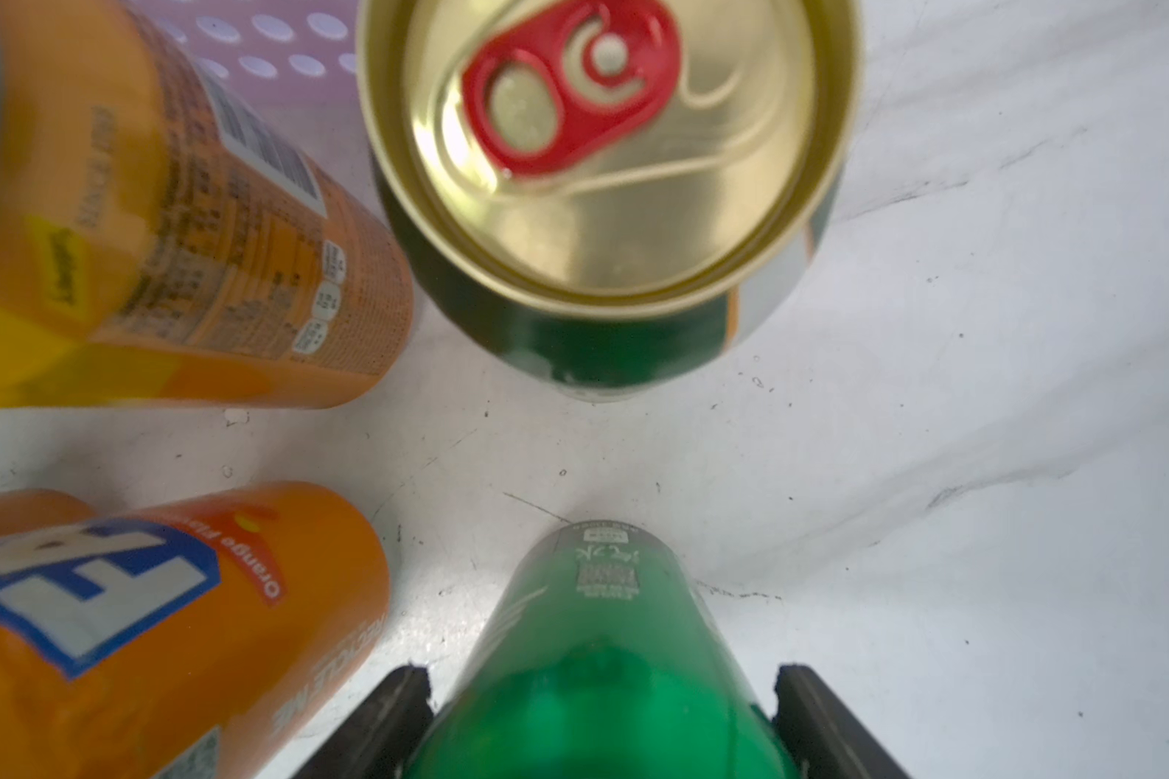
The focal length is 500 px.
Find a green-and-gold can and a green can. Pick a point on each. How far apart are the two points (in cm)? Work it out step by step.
Green-and-gold can: at (609, 123), depth ~ 5.5 cm
Green can: at (604, 740), depth ~ 6.0 cm
Offset across the image ~ 6.7 cm
Depth offset = 6.0 - 5.5 = 0.5 cm
Distance = sqrt(offset across the image**2 + depth offset**2) = sqrt(6.7**2 + 0.5**2) = 6.7 cm
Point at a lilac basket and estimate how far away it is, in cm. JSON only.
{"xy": [264, 25], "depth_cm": 13.2}
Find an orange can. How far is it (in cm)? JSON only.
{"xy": [132, 648], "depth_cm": 8.0}
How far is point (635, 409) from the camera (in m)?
0.169
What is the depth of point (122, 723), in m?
0.075
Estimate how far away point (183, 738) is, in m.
0.083
